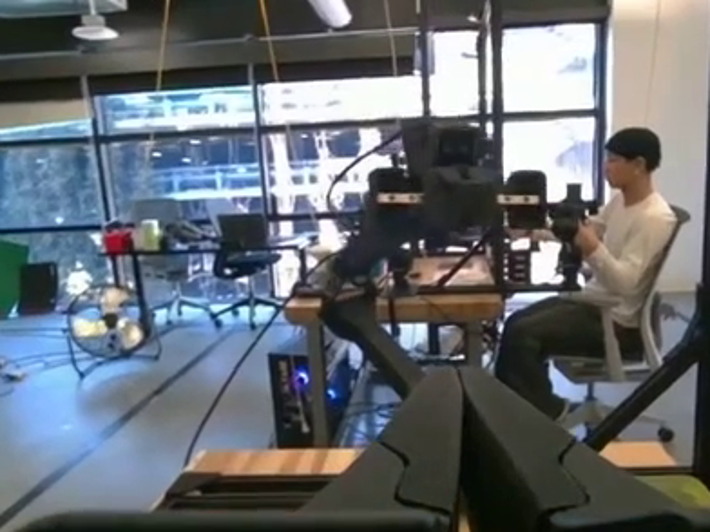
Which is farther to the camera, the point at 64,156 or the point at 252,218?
the point at 64,156

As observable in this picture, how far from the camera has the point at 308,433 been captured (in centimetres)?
260.4

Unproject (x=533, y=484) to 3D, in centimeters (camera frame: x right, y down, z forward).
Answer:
(1.9, 2.4, 6.1)

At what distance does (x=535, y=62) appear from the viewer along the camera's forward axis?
4741 millimetres

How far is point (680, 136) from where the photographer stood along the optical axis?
4.334 metres

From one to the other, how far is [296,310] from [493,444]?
210.2cm

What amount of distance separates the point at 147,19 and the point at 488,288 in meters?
4.251

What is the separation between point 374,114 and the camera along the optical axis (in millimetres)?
4925

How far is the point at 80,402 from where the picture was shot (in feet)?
12.165

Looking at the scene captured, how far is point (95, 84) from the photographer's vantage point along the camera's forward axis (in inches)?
207.12

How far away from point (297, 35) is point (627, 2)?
257.6 cm

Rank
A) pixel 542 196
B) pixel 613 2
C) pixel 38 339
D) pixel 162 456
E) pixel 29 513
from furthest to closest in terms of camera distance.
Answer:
pixel 38 339, pixel 613 2, pixel 162 456, pixel 29 513, pixel 542 196

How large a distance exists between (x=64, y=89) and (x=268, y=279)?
2.388 metres

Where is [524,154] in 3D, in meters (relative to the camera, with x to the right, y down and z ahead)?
(1.417, -0.925, 4.837)

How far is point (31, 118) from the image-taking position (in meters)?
5.361

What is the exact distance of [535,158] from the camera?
4824 millimetres

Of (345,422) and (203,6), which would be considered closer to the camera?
(345,422)

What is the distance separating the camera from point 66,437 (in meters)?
3.245

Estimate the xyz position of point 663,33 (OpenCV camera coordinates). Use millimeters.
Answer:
(2321, -1750, 4284)

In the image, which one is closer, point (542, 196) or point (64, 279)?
point (542, 196)

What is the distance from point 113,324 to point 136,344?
22.8cm

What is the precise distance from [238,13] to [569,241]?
385.6 cm

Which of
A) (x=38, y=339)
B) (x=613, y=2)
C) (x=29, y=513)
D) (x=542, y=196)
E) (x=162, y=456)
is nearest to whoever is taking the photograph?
(x=542, y=196)
